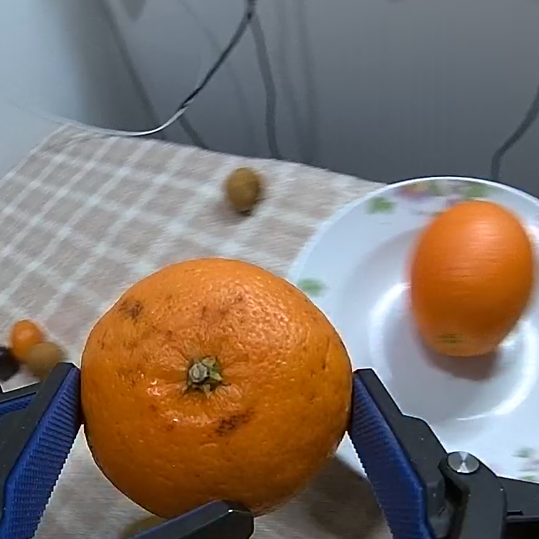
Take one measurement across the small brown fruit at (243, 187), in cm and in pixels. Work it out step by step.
Real size ≈ 3.2 cm
Edge pixels: (243, 167), (243, 212)
Apparent size = 212 - 167 = 45 px
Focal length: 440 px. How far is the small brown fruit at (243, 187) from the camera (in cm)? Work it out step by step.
Distance from the camera = focal length · real size / apparent size = 440 · 3.2 / 45 = 31.3 cm
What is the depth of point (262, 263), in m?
0.274
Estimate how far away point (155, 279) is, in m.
0.111
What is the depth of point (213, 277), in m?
0.105
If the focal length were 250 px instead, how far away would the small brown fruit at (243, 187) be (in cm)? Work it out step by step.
Distance from the camera = focal length · real size / apparent size = 250 · 3.2 / 45 = 17.8 cm
